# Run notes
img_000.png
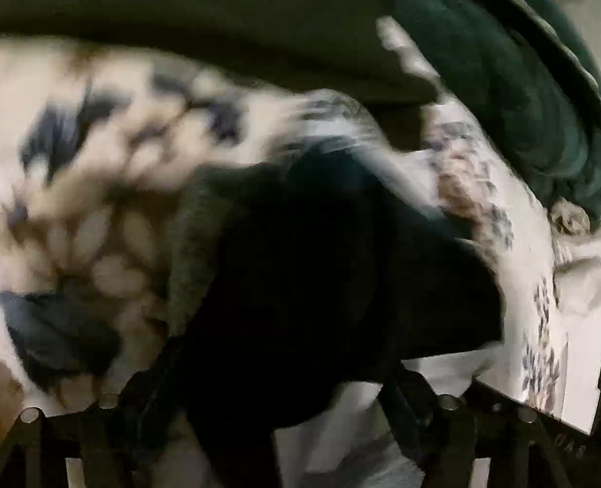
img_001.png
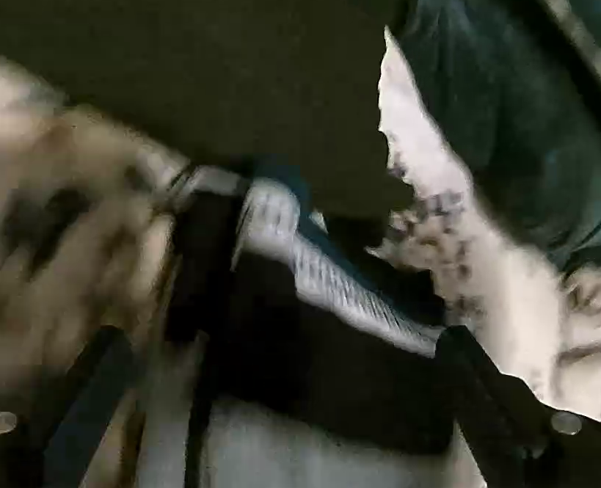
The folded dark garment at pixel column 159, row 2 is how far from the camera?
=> 189 millimetres.
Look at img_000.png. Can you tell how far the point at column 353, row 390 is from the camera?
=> 111 millimetres.
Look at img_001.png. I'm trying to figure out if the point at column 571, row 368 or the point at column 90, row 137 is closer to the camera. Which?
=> The point at column 90, row 137.
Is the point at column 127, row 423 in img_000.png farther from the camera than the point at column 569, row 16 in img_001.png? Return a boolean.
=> False
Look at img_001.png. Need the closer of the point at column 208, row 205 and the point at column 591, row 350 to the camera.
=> The point at column 208, row 205.
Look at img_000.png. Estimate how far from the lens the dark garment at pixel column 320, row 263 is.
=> 120 millimetres.
